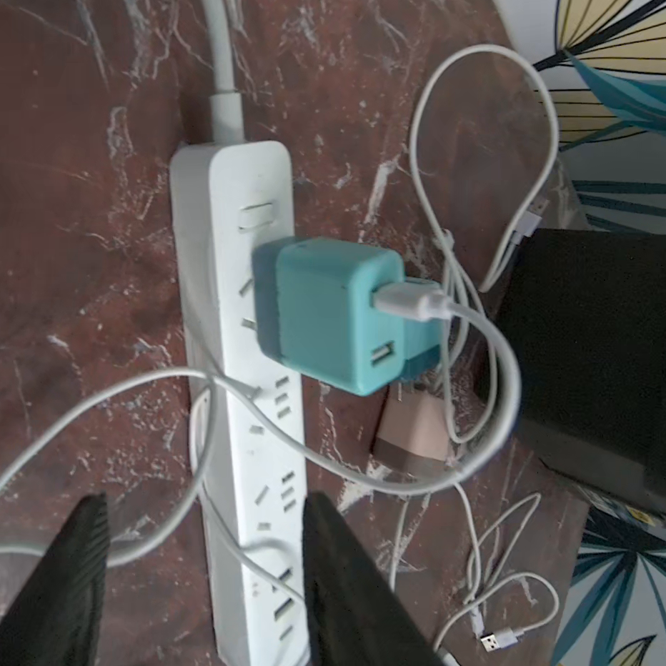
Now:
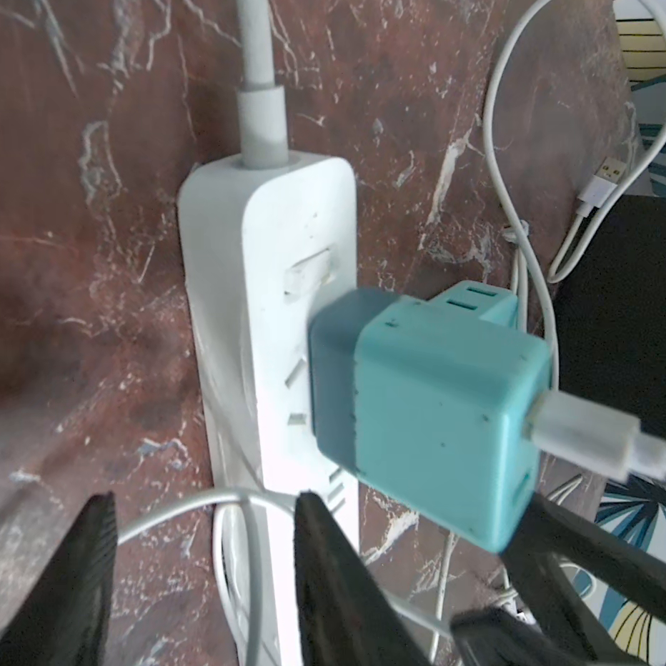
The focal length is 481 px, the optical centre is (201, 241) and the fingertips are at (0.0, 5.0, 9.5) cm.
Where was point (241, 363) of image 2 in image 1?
[209, 277]
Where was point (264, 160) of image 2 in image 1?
[226, 139]
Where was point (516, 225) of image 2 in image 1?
[438, 232]
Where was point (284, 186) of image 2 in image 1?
[238, 151]
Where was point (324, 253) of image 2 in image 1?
[268, 205]
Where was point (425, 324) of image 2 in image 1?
[328, 243]
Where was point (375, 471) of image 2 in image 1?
[292, 352]
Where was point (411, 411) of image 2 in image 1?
[307, 296]
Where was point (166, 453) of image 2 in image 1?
[154, 354]
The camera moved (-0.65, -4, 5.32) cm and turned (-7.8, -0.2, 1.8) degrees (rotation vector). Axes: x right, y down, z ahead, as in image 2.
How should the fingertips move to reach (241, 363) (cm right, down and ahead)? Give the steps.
Match in image 1: (209, 277)
Lens distortion: small
Corrected for the turn = (209, 277) rotated by (7.8, 0.2, -1.8) degrees = (211, 211)
Parallax in y = 211 - 363 = -152 px
Pixels from centre = 211 - 241 = -30 px
Depth = (focal length * move down - pixels from centre * move ahead) / parallax = (481 * (-4) - (-30) * 5.32) / (-152) = (-1924 - (-159.6)) / (-152) = -1764.4 / (-152) = 11.6 cm
Right of the camera = (x - centre x) * depth / focal length = (241 - 201) * 11.6 / 481 = 1.0 cm
Down from the camera = (y - centre y) * depth / focal length = (363 - 241) * 11.6 / 481 = 2.9 cm
From the fingertips = (right, down, depth) - fingertips = (1.0, 2.9, 11.6) - (0.0, 5.0, 9.5) = (1.0, -2.1, 2.1) cm
Between the fingers? no
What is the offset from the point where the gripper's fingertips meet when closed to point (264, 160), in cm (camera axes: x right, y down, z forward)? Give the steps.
Match in image 1: (226, 139)
Lens distortion: small
Corrected for the turn = (226, 139) rotated by (7.8, 0.2, -1.8) degrees = (224, 67)
Parallax in y = 67 - 160 = -93 px
Pixels from centre = 67 - 241 = -174 px
Depth = (focal length * move down - pixels from centre * move ahead) / parallax = (481 * (-4) - (-174) * 5.32) / (-93) = (-1924 - (-925.68)) / (-93) = -998.32 / (-93) = 10.7 cm
Right of the camera = (x - centre x) * depth / focal length = (264 - 201) * 10.7 / 481 = 1.4 cm
Down from the camera = (y - centre y) * depth / focal length = (160 - 241) * 10.7 / 481 = -1.8 cm
From the fingertips = (right, down, depth) - fingertips = (1.4, -1.8, 10.7) - (0.0, 5.0, 9.5) = (1.4, -6.8, 1.2) cm
Between the fingers? no
